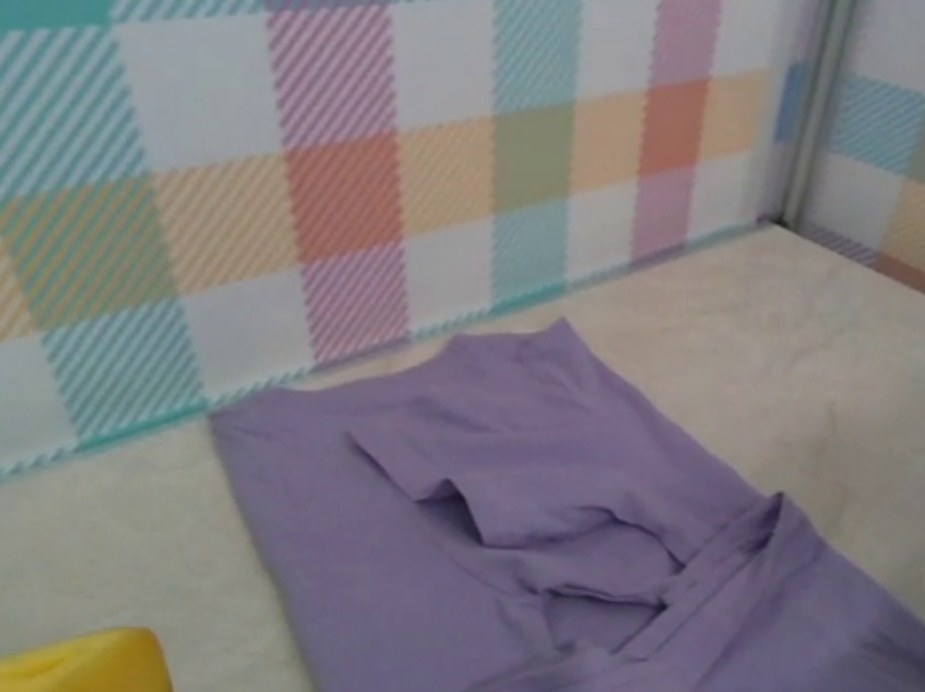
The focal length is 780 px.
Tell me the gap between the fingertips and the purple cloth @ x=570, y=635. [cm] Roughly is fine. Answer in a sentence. The purple cloth @ x=570, y=635 lies roughly 34 centimeters from the fingertips.
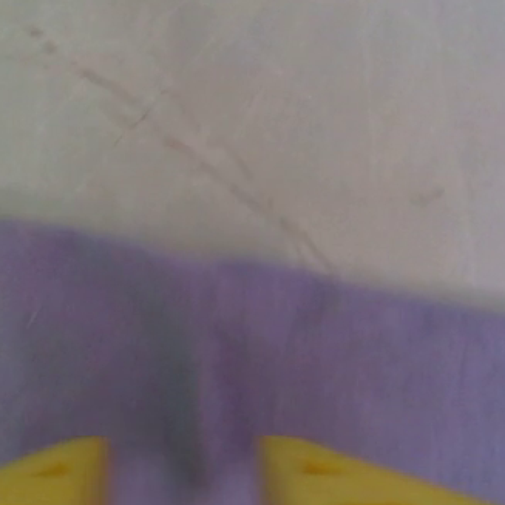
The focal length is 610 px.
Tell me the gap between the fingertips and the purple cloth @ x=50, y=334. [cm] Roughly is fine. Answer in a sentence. The purple cloth @ x=50, y=334 lies roughly 3 centimeters from the fingertips.
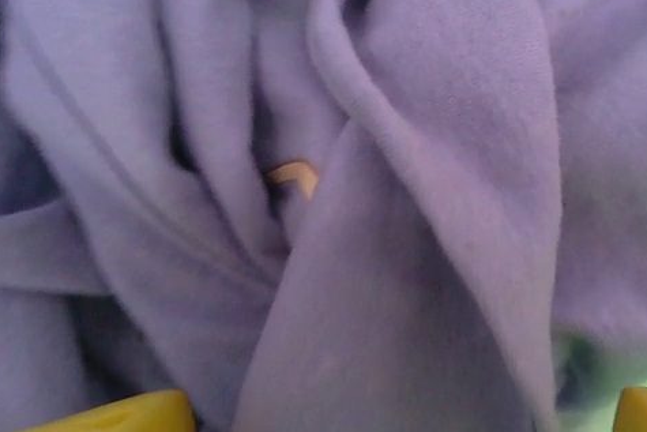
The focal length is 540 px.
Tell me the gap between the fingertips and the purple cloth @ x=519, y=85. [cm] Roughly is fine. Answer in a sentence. The purple cloth @ x=519, y=85 lies roughly 6 centimeters from the fingertips.
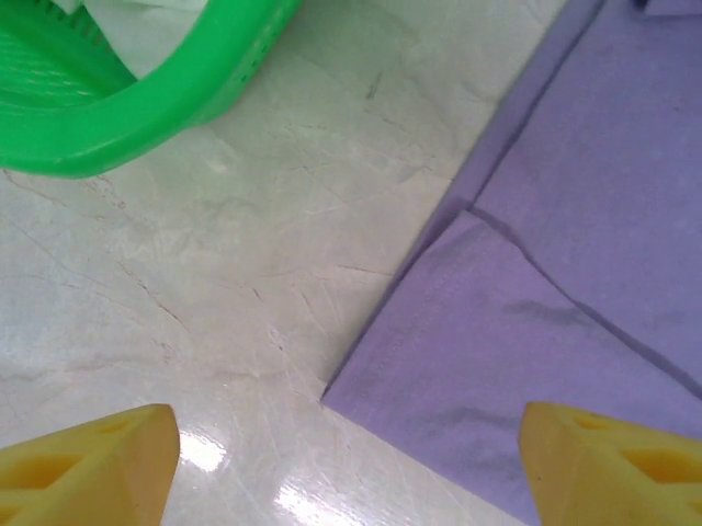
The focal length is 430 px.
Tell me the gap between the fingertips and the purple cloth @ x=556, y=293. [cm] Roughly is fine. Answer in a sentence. The purple cloth @ x=556, y=293 lies roughly 14 centimeters from the fingertips.
